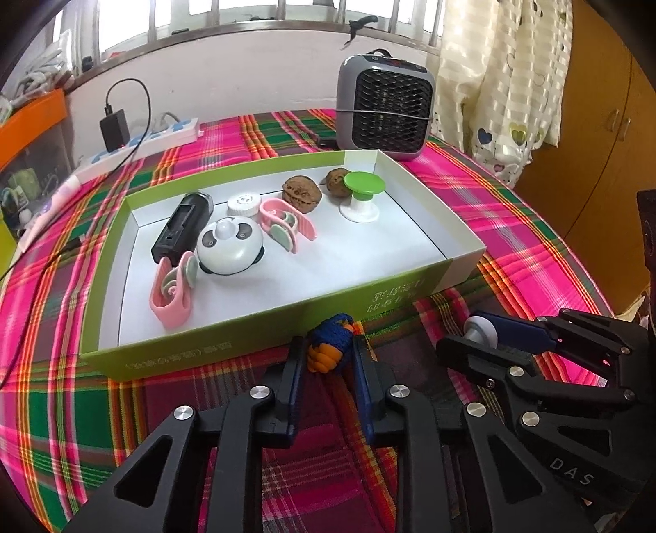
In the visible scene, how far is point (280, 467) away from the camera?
0.294 ft

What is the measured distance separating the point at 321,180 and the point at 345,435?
0.206 m

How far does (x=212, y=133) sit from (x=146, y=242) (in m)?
0.274

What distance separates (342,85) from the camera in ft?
0.706

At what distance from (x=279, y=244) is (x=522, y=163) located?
87.2 centimetres

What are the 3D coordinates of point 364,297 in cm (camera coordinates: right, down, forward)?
(1.8, 0.9, 12.0)

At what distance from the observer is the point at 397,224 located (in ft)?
0.657

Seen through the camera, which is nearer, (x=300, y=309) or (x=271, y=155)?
(x=300, y=309)

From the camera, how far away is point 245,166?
186 millimetres

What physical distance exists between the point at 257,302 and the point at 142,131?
1.827ft

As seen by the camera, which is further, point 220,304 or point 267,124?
point 267,124

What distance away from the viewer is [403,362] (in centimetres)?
12.7

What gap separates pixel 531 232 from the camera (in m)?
0.228

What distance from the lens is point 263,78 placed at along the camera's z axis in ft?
1.335

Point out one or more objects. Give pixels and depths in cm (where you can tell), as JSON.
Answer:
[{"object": "green-topped knob", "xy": [363, 195], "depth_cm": 18.6}, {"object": "grey fan heater", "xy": [386, 113], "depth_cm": 22.9}, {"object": "curtain", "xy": [504, 82]}, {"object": "black charger", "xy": [123, 139]}, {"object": "white cap", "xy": [244, 203], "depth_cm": 17.4}, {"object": "panda gadget", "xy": [229, 246], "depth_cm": 14.7}]

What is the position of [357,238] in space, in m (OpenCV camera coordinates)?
(0.023, -0.030, 0.186)

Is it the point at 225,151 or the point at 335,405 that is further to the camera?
the point at 225,151

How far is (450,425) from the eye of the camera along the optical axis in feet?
0.205
